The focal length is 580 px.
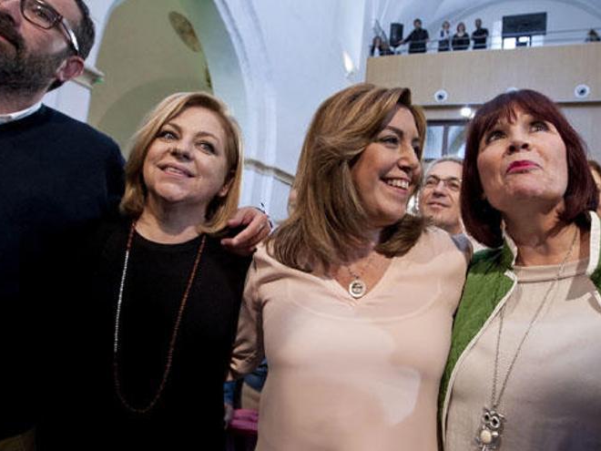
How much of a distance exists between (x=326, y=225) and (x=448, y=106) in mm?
11897

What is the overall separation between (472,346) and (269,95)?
325 inches

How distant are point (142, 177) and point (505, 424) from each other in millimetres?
1403

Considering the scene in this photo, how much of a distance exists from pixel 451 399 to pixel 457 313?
27cm

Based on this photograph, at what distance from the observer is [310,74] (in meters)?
11.0

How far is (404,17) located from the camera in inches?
763

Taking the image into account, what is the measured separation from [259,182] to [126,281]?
24.5 feet

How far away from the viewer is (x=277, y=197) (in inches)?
379

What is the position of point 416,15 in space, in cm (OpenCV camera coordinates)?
(399, -723, 1973)

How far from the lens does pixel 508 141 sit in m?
1.73

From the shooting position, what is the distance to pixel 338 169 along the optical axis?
6.25ft

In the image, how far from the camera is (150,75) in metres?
10.4

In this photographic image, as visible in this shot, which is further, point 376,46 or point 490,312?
point 376,46

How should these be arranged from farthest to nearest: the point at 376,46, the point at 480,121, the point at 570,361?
1. the point at 376,46
2. the point at 480,121
3. the point at 570,361

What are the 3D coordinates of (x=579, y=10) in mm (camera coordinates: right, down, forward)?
(9565, -7365, 19518)

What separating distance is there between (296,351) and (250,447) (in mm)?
1347

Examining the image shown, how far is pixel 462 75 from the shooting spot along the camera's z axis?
42.2 feet

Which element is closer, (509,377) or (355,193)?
(509,377)

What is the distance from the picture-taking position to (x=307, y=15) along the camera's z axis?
35.6ft

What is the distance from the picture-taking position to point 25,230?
5.94 feet

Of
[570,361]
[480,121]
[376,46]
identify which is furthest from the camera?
[376,46]

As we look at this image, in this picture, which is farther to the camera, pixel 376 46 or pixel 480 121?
pixel 376 46

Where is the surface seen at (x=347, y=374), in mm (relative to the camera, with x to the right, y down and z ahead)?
(128, 406, 1575)
